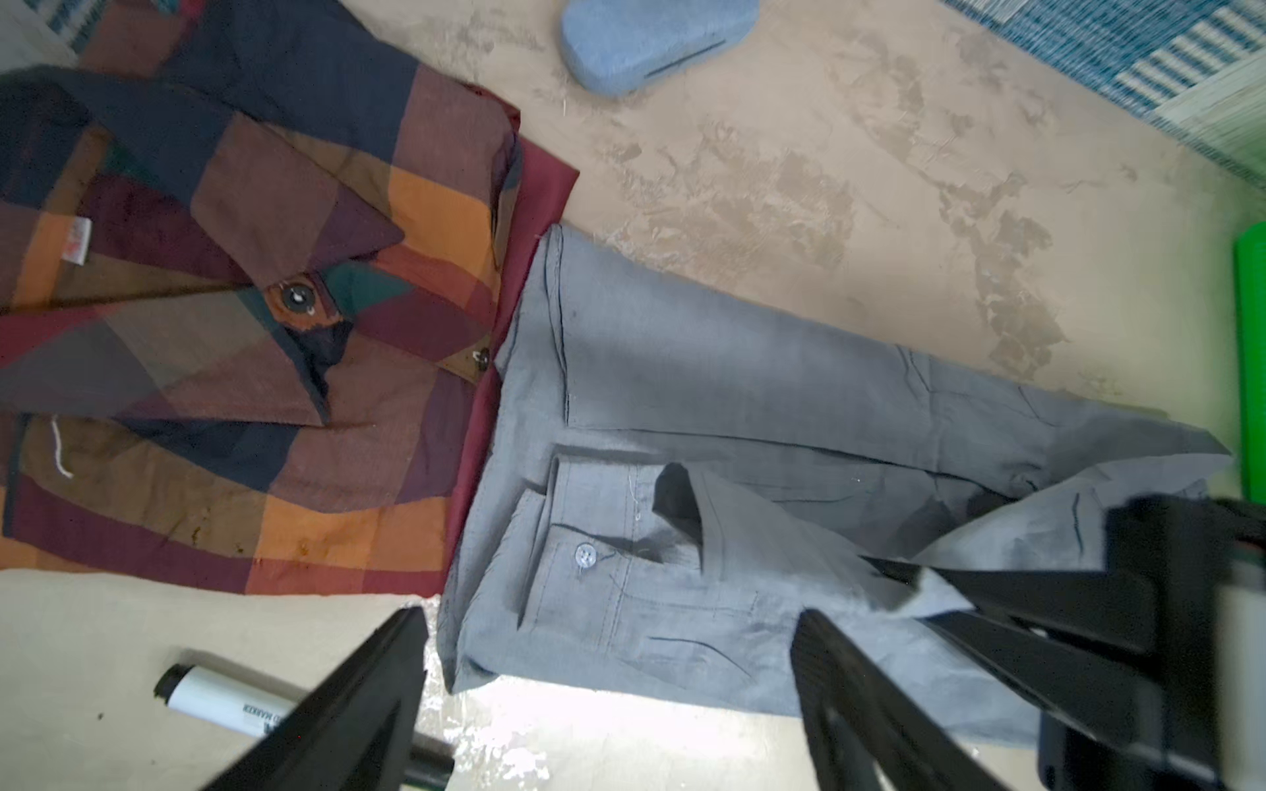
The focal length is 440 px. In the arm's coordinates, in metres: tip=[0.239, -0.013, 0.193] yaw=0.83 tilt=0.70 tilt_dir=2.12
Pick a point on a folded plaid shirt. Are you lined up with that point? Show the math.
Folded plaid shirt: pixel (239, 308)
Spot straight below the gripper: (538, 541)
Offset right in the picture ≈ -0.137 m
Offset up in the picture ≈ 0.101 m
Picture right, in the arm's axes = (cos(yaw), sin(yaw)) = (cos(0.83), sin(0.83)) = (0.675, 0.738)
Picture up, in the arm's axes = (-sin(yaw), cos(yaw)) = (-0.738, 0.675)
Move = offset right × picture right + offset up × picture up = -0.137 × (0.675, 0.738) + 0.101 × (-0.738, 0.675) = (-0.167, -0.033) m
New position = tip + move = (0.239, -0.013) + (-0.167, -0.033) = (0.072, -0.046) m
Length of the move = √((-0.167)² + (-0.033)²) = 0.170 m
Lined up (within 0.02 m)? 0.170 ≥ 0.02, so no
